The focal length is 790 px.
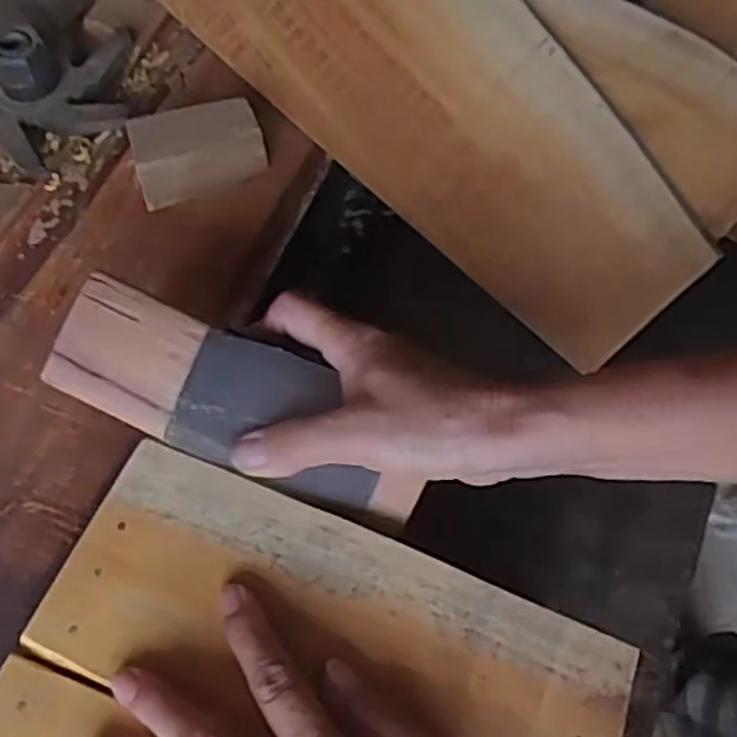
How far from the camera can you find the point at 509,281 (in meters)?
0.47

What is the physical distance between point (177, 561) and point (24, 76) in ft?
1.10

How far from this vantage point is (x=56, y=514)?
408mm

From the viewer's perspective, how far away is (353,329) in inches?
14.11

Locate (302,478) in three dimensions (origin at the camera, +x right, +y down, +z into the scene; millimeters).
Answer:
(-29, 49, 353)

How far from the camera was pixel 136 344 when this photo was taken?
359mm

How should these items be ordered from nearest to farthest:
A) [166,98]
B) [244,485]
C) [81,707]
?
1. [81,707]
2. [244,485]
3. [166,98]

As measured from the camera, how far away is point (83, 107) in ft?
1.64

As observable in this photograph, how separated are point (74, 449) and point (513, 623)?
0.805 ft

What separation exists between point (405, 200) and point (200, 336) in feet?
0.61

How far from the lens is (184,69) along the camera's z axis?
55.6cm

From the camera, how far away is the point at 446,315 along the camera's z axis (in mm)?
473

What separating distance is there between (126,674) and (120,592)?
3.5cm

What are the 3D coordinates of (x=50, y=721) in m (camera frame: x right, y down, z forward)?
(-0.125, 0.138, 0.308)

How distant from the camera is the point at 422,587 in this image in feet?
1.10

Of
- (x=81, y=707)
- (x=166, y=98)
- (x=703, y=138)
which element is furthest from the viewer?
(x=166, y=98)

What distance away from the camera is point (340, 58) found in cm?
51.0

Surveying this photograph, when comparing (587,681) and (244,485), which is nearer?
(587,681)

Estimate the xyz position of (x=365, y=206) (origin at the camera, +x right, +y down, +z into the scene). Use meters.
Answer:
(-0.002, -0.106, 0.518)

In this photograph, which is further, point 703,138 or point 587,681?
point 703,138

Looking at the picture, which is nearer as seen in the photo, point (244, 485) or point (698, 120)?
point (244, 485)

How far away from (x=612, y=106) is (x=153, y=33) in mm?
322

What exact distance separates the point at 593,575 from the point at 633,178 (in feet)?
0.73
